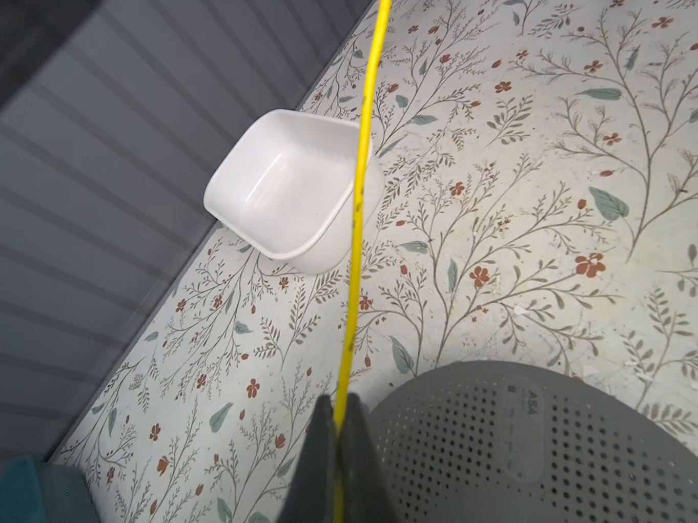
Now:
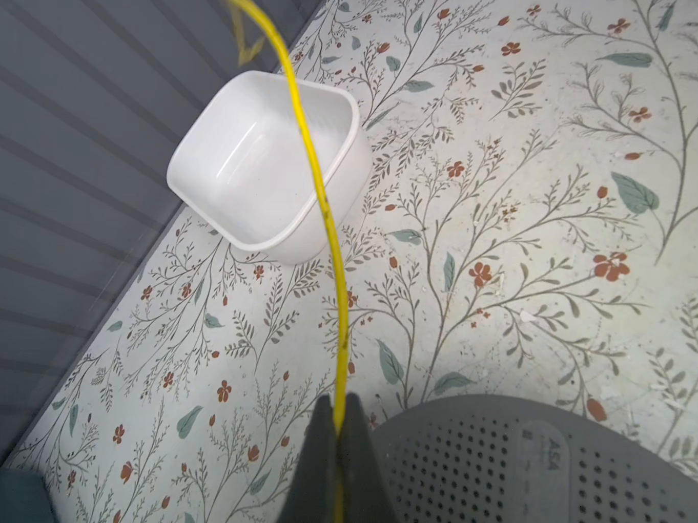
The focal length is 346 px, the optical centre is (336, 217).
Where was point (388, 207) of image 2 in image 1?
[399, 222]
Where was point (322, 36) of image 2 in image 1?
[339, 79]
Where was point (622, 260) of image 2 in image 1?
[599, 260]
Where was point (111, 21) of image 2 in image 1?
[162, 70]
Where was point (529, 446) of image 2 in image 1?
[513, 398]
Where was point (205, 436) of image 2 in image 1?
[235, 428]
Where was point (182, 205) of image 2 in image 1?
[213, 228]
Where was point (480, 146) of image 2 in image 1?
[478, 169]
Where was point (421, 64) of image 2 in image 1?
[426, 101]
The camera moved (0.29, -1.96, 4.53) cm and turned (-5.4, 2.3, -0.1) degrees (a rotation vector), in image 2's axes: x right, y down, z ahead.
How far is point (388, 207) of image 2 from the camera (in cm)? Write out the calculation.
In image 1: (399, 222)
Lens distortion: small
With the camera's turn undone = (399, 222) rotated by (5.4, -2.3, 0.1) degrees = (385, 189)
Shift in y = 189 - 207 = -18 px
Pixels from centre = 189 - 217 = -28 px
Depth = (focal length × move down - pixels from centre × move ahead) / shift = (346 × (-1.96) - (-28) × 4.53) / (-18) = (-678.16 - (-126.84)) / (-18) = -551.32 / (-18) = 30.6 cm
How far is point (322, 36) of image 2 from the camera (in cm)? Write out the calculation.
In image 1: (339, 79)
Lens distortion: small, but non-square pixels can throw off triangulation
Depth ≈ 50.1 cm
